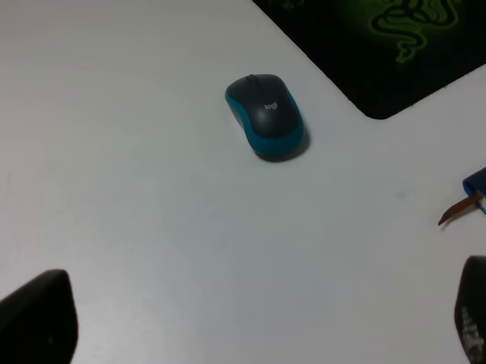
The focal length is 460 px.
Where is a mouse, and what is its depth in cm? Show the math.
Location: (262, 104)
Edge pixels: (242, 128), (294, 100)
Span in the image = √((294 - 242)² + (128 - 100)²) = 59 px
Actual span ≈ 5.3 cm
Distance = focal length · actual span / span in the image = 460 · 5.3 / 59 = 41.3 cm
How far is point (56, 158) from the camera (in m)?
0.434
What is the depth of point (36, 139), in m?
0.447
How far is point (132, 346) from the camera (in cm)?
34.2
